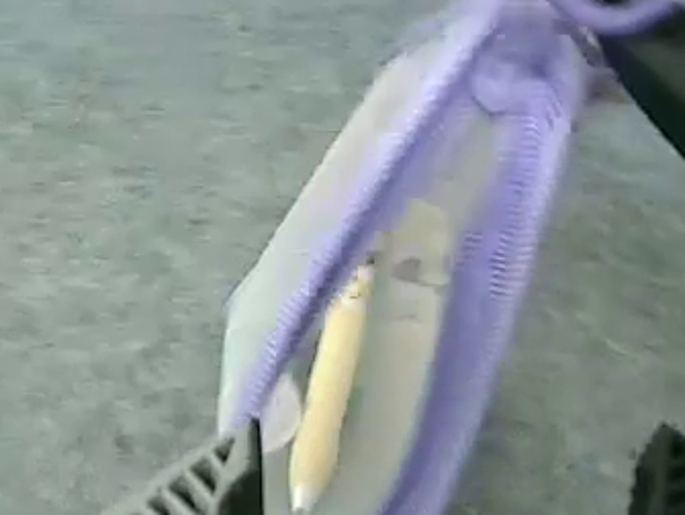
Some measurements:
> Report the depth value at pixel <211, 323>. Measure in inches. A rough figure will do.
14
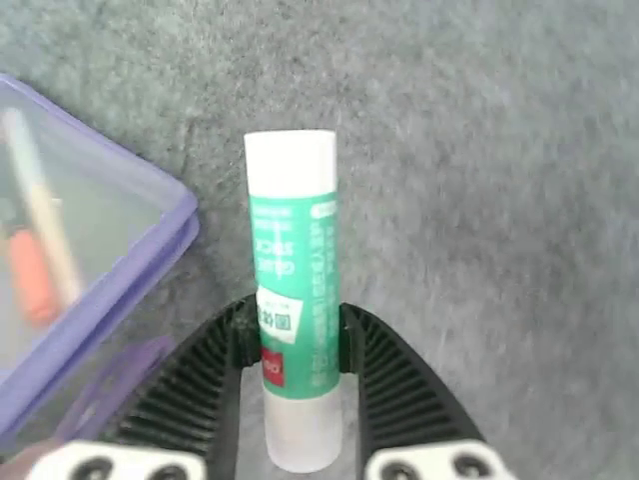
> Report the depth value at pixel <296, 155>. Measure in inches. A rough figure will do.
4
